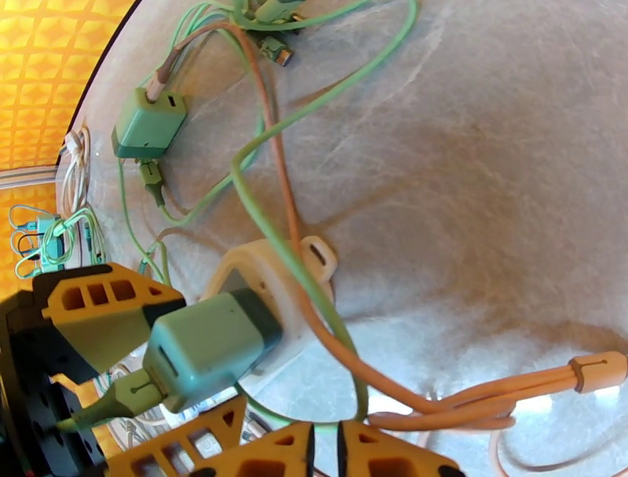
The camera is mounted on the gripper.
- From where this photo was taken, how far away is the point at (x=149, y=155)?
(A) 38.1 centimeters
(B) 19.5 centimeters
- B
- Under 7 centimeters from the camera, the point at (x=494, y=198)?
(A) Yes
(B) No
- B
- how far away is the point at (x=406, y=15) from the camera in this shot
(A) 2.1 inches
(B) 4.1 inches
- B
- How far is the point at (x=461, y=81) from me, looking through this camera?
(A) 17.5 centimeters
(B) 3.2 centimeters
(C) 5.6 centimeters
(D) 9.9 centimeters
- D
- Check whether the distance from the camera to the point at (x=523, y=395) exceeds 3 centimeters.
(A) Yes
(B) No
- A
